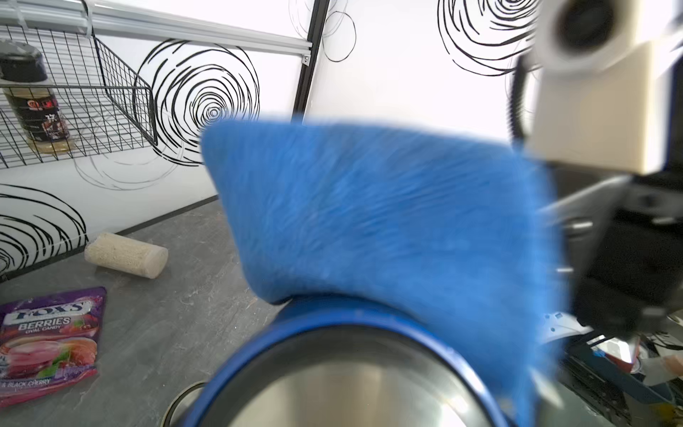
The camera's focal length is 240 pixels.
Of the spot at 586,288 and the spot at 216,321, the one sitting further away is the spot at 216,321.
